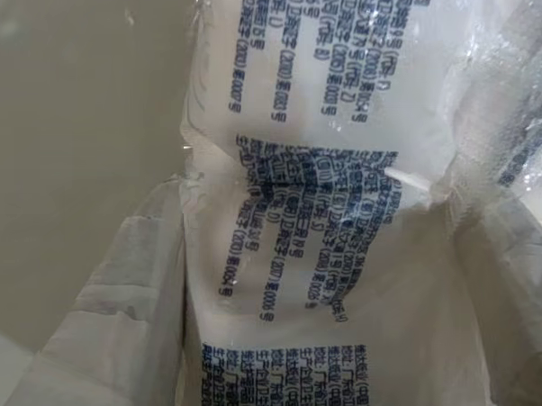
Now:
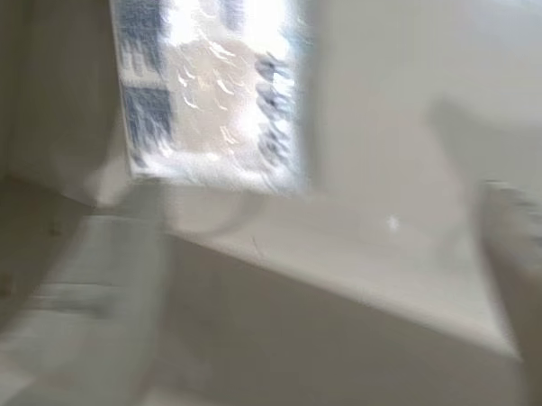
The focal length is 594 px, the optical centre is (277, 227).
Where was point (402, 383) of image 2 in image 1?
out of view
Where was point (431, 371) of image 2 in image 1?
out of view
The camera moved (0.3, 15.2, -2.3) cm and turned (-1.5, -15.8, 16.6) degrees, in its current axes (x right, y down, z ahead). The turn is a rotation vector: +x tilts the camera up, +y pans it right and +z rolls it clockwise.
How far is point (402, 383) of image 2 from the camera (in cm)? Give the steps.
Match in image 1: out of view, so can't triangulate
Depth by eye ≈ 34.5 cm
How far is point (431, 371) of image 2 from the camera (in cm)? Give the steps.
Match in image 1: out of view, so can't triangulate
Depth by eye ≈ 36.5 cm
